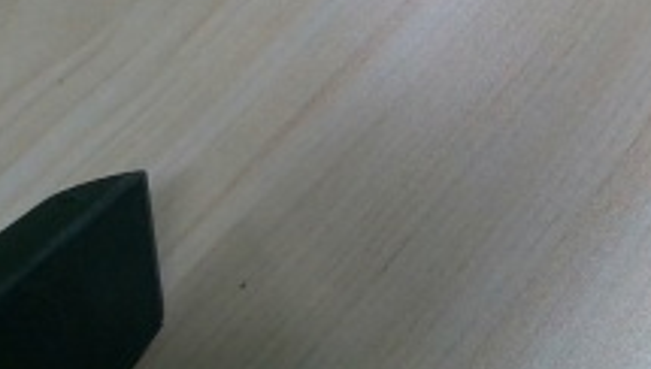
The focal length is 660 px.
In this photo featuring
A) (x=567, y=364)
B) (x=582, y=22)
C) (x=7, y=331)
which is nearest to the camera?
(x=7, y=331)

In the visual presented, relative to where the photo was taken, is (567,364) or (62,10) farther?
(62,10)

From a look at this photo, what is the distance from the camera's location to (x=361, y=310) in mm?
99

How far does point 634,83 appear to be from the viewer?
0.108m

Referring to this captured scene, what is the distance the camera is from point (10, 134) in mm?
120

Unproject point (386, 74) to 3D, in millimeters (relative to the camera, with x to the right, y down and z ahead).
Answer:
(11, -20, 115)

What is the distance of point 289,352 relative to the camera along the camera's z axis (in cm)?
9.8

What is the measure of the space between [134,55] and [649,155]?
0.092 metres

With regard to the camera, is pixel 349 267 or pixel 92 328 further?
pixel 349 267

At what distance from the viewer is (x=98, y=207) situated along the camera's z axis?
0.076 m

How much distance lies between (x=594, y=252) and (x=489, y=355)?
0.023 meters

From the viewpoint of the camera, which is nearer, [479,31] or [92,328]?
[92,328]

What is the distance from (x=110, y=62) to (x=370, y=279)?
0.205 ft

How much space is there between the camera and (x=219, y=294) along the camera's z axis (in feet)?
0.339

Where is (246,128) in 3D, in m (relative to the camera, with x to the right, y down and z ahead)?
(-0.013, -0.010, 0.114)

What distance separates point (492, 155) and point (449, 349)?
32 mm

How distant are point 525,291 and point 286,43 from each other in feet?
0.199

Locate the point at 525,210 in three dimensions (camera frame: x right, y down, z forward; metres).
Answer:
(0.032, 0.004, 0.102)

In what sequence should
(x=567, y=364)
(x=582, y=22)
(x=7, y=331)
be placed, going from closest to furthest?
(x=7, y=331), (x=567, y=364), (x=582, y=22)

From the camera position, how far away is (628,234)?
9.8 cm

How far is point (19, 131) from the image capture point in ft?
0.392

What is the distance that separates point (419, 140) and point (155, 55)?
50 millimetres

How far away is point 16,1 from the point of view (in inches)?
5.18
